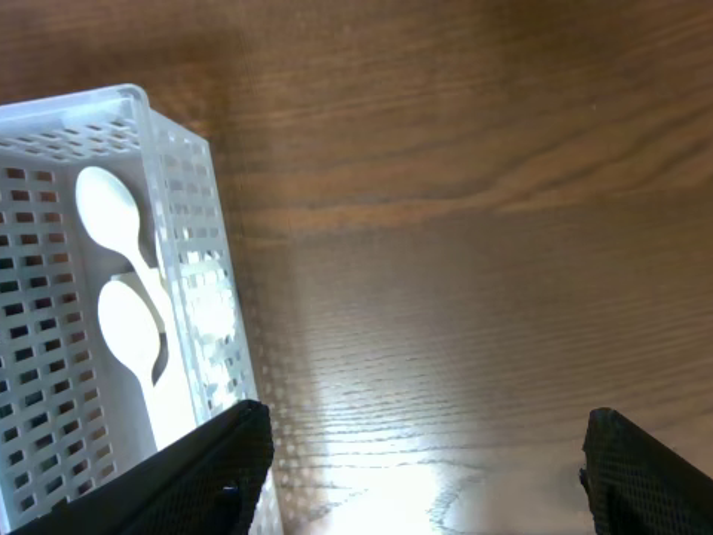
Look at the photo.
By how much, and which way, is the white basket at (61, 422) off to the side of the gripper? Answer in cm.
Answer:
22.8 left
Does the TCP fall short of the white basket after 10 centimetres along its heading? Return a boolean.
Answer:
True
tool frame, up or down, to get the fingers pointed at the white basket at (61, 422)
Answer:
down
